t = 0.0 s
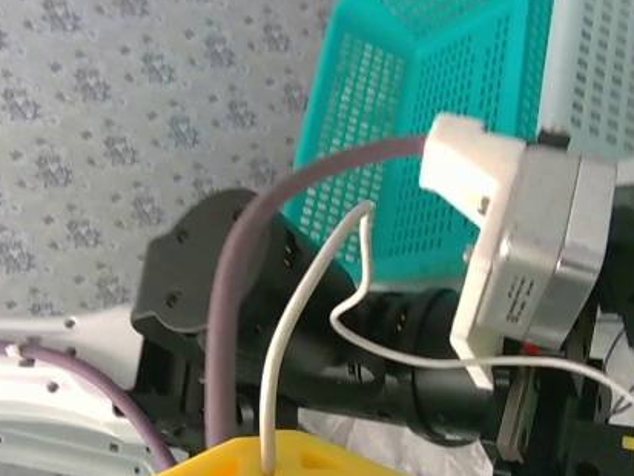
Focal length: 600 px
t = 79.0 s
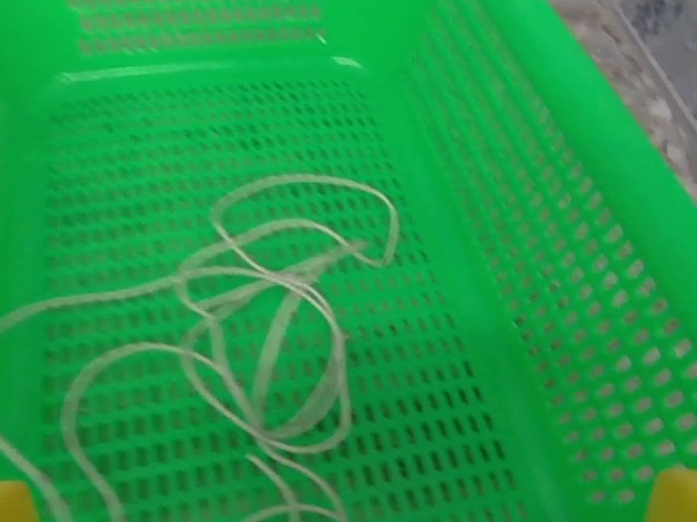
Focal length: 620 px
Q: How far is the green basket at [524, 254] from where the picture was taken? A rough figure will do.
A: About 10 in
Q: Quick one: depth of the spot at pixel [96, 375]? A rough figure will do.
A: About 9 in
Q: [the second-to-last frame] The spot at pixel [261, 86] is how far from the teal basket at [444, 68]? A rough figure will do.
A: About 11 in
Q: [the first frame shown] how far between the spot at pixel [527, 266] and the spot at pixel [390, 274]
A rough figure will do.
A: About 17 in
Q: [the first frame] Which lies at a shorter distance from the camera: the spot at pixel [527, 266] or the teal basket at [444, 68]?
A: The spot at pixel [527, 266]
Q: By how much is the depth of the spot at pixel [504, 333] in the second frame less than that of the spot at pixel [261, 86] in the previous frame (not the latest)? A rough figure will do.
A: 22 in
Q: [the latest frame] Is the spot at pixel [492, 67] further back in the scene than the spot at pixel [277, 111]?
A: Nope
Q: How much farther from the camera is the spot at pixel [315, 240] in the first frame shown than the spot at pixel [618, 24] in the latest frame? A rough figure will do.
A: 6 in
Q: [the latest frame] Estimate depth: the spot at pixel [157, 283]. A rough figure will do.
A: About 10 in
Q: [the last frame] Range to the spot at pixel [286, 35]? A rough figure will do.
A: About 14 in
